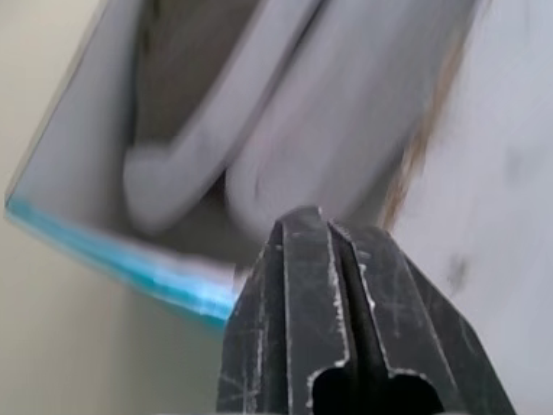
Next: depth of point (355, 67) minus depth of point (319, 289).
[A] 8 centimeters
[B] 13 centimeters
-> [B]
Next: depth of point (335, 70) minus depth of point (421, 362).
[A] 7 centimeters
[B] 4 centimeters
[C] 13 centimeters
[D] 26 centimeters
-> [C]
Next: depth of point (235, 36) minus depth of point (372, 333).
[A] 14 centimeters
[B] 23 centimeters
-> [A]
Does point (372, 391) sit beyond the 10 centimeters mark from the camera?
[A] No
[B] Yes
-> [A]
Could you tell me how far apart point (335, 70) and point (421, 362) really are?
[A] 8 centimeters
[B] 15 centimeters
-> [B]
